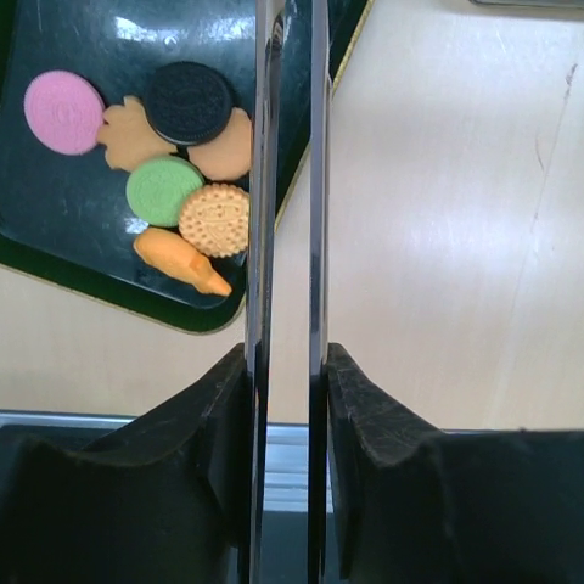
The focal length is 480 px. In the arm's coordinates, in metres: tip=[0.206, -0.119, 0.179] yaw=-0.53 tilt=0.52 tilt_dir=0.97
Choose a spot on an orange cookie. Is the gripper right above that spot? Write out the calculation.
Orange cookie: at (215, 213)
Going straight down, the gripper lands at: (288, 229)
Gap right in the image: about -0.042 m
Gap up in the image: about 0.015 m
Image right, in the arm's axes = (cos(yaw), sin(yaw)) = (cos(-0.53), sin(-0.53)) = (0.863, -0.506)
Image up, in the arm's axes = (-sin(yaw), cos(yaw)) = (0.506, 0.863)
Move = gap right * image right + gap up * image up = -0.042 * (0.863, -0.506) + 0.015 * (0.506, 0.863) = (-0.029, 0.034) m
New position = tip + move = (0.206, -0.119) + (-0.029, 0.034) = (0.177, -0.085) m
Length of the move = sqrt((-0.029)^2 + 0.034^2) = 0.045 m
Lined up (within 0.02 m)? 0.045 >= 0.02, so no
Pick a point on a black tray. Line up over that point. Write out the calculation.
Black tray: at (45, 213)
Going straight down, the gripper lands at: (288, 229)
Gap right in the image: about -0.152 m
Gap up in the image: about 0.013 m
Image right, in the arm's axes = (cos(yaw), sin(yaw)) = (cos(-0.53), sin(-0.53)) = (0.863, -0.506)
Image up, in the arm's axes = (-sin(yaw), cos(yaw)) = (0.506, 0.863)
Move = gap right * image right + gap up * image up = -0.152 * (0.863, -0.506) + 0.013 * (0.506, 0.863) = (-0.125, 0.088) m
New position = tip + move = (0.206, -0.119) + (-0.125, 0.088) = (0.081, -0.031) m
Length of the move = sqrt((-0.125)^2 + 0.088^2) = 0.153 m
Lined up before moving (within 0.02 m)? 0.153 >= 0.02, so no
